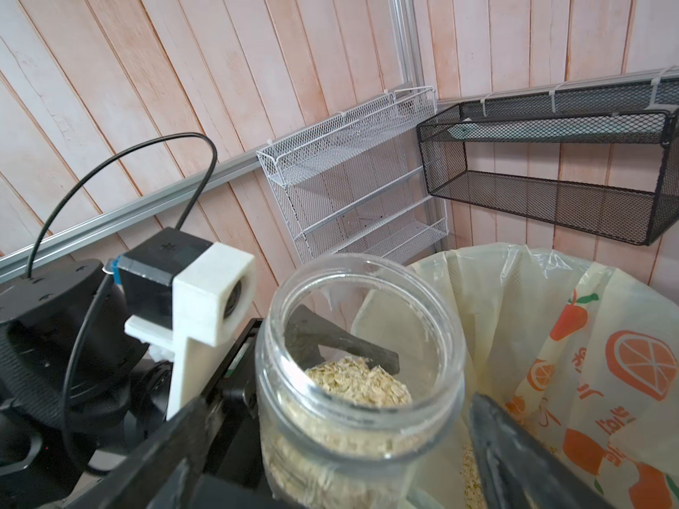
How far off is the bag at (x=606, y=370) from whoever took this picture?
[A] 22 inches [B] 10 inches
B

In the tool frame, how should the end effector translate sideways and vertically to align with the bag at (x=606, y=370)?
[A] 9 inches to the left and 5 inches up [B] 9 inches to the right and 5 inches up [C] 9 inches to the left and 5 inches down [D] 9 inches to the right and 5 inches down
D

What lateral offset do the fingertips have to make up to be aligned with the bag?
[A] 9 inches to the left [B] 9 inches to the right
B

